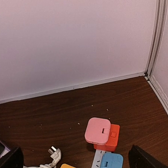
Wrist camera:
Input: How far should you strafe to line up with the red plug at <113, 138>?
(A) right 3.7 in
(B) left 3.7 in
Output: (A) right 3.7 in
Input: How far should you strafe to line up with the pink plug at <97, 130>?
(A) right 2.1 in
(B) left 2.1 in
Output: (A) right 2.1 in
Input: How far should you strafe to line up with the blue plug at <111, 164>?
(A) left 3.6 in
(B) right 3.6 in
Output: (B) right 3.6 in
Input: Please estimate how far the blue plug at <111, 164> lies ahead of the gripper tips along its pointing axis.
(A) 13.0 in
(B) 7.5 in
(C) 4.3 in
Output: (C) 4.3 in
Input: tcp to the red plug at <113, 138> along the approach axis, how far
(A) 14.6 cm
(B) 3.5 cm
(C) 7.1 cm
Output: (A) 14.6 cm
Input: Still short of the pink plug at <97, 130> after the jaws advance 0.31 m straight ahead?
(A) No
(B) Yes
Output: (A) No
